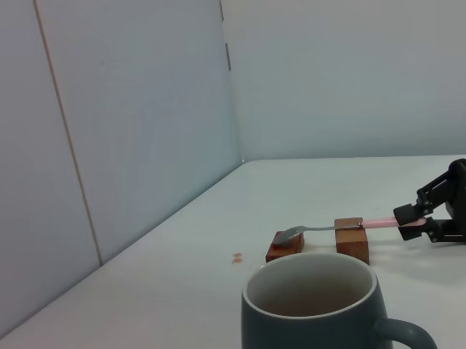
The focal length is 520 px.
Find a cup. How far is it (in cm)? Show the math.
Pixel: (327, 340)
Opposite edges: (241, 329), (423, 329)
Apparent span = 423 - 241 = 182 px
Actual span ≈ 10.1 cm
Depth = focal length × actual span / apparent span = 520 × 10.1 / 182 = 28.9 cm
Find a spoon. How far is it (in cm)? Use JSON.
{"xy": [340, 226], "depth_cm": 52.9}
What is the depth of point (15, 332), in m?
0.48
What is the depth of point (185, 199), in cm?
75.5
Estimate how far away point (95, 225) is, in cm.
58.1
